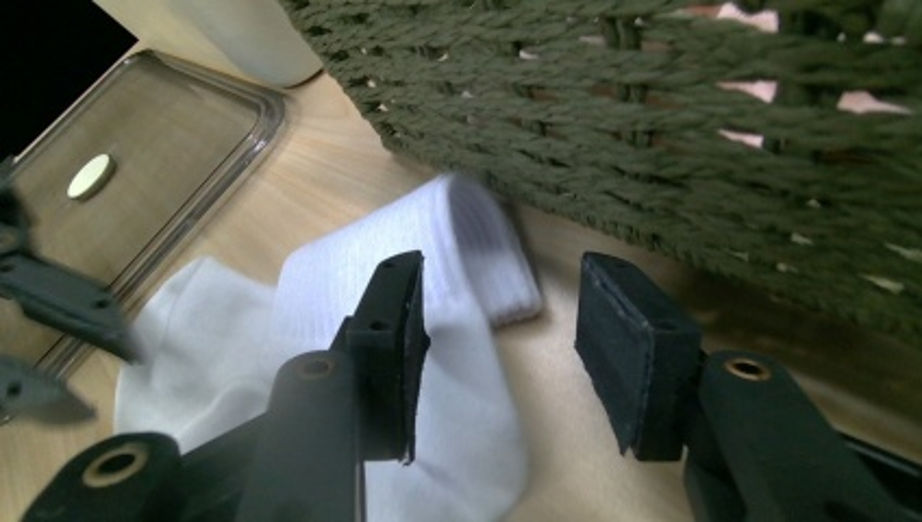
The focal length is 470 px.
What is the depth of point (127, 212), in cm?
26.9
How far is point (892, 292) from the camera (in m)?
0.084
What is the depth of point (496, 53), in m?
0.100
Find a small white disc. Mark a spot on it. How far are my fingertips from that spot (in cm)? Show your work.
Where the fingertips would meet: pixel (497, 287), depth ~ 11.2 cm
Small white disc: pixel (90, 175), depth ~ 30.9 cm
Forward = object depth - fingertip depth = 30.9 - 11.2 = 19.7 cm
Right of the fingertips ~ -25.3 cm
Down from the fingertips ~ -6.2 cm
Straight-line distance = sqrt(forward**2 + right**2 + down**2) = sqrt(19.7**2 + (-25.3)**2 + (-6.2)**2) = 32.7 cm
